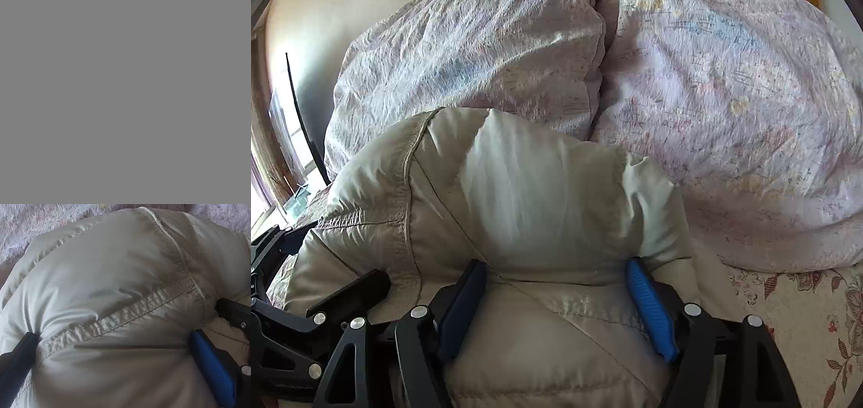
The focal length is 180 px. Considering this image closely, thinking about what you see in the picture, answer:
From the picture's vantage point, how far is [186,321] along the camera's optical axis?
4.33 inches

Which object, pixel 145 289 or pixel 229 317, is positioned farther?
pixel 229 317

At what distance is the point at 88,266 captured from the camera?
102mm

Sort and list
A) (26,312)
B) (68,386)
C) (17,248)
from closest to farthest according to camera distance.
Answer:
(68,386), (26,312), (17,248)

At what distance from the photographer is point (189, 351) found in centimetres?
11.1

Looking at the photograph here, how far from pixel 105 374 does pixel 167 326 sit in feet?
0.14

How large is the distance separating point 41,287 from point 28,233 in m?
0.13

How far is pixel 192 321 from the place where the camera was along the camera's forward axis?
11.4 cm

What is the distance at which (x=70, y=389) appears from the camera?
8.1 cm

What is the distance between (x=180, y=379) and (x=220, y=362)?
0.080 feet

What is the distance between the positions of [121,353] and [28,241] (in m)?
0.18

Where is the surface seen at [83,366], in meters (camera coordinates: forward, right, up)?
(0.086, -0.020, -0.031)

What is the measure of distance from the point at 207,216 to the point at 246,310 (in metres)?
0.19

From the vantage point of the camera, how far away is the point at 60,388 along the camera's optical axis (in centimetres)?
8.2

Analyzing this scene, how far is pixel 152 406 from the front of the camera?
0.08 meters

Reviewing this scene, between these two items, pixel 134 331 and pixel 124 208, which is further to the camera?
pixel 124 208

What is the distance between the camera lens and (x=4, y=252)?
186 mm

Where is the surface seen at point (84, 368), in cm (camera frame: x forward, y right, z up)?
(8.5, -2.0, -3.2)

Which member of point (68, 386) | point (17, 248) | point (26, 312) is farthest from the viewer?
point (17, 248)

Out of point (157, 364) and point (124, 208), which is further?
point (124, 208)

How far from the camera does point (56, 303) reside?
0.10 meters

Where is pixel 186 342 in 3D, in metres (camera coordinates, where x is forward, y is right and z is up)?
(0.112, 0.040, -0.025)

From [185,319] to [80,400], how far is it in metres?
0.08
